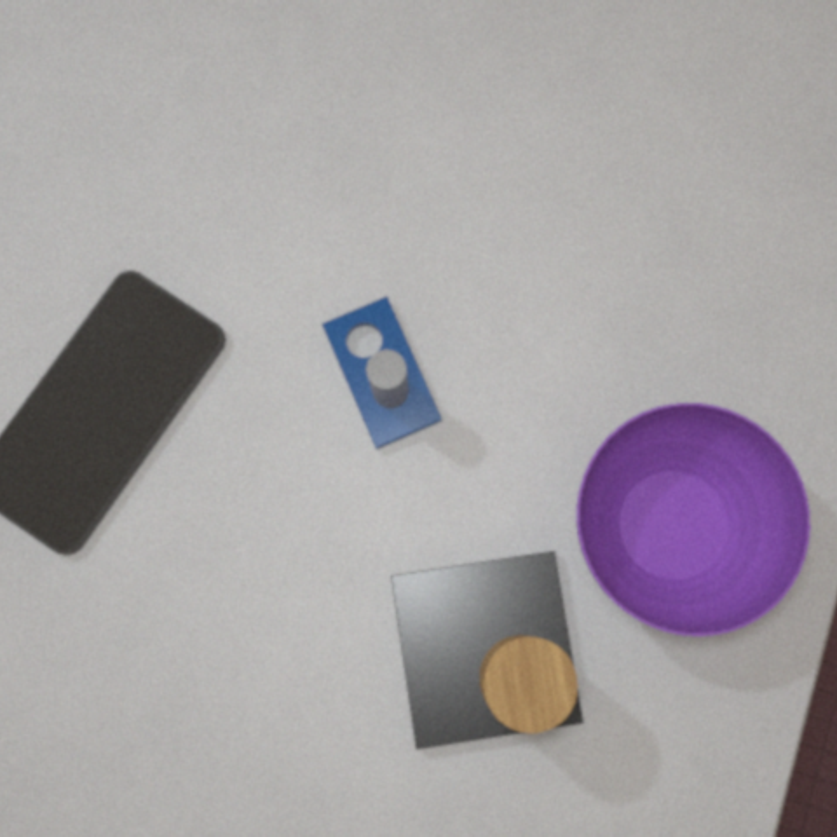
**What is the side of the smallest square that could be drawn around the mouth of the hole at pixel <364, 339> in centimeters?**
2 centimeters

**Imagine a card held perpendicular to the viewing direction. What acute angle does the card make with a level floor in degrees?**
10 deg

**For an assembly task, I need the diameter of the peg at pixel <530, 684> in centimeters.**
4 centimeters

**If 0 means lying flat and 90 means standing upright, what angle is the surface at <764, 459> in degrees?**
67 deg

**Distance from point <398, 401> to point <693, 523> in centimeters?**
17 centimeters

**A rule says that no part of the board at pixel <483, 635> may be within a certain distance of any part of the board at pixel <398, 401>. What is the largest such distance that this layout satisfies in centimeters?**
7 centimeters

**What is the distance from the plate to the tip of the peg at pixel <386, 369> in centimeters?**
6 centimeters

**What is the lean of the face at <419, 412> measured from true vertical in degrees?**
90 deg

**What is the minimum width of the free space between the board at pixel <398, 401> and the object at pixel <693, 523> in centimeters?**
9 centimeters

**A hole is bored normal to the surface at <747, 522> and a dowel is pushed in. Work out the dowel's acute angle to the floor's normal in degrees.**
46 deg

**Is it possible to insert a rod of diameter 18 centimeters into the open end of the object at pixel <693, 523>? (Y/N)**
N

